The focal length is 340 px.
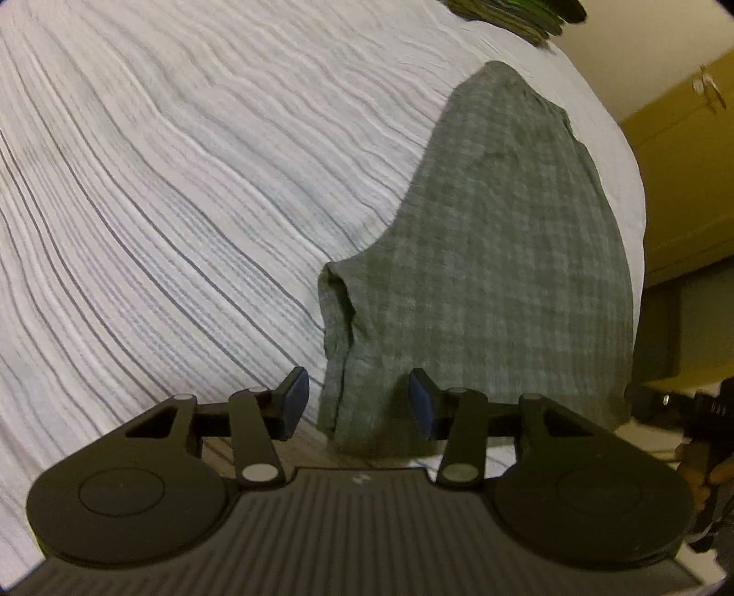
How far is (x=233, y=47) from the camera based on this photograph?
217mm

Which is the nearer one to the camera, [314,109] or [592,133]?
[314,109]

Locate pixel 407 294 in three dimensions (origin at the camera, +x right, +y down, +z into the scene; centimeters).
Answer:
(2.6, 0.5, 21.1)

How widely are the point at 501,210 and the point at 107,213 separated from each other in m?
0.29

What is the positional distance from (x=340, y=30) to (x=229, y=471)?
0.38 m

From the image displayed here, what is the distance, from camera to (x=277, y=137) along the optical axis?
209 millimetres

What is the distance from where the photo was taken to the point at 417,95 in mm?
285

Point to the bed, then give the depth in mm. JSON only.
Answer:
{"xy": [183, 183], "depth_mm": 173}

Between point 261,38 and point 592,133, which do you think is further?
point 592,133

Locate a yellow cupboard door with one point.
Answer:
(678, 160)

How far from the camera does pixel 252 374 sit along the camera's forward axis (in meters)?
0.16

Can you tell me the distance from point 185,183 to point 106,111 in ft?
0.31

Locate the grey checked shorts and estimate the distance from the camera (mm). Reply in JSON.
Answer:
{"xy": [496, 256], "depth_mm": 254}

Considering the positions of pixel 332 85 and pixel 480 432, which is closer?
pixel 480 432

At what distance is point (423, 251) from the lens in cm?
22.6

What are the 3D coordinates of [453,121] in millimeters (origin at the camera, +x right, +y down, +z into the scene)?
(82, -154, 283)

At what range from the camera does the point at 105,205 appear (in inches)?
5.82

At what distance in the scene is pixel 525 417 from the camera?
0.256 feet

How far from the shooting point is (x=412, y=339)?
0.663 feet

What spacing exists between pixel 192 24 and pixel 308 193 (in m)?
0.21
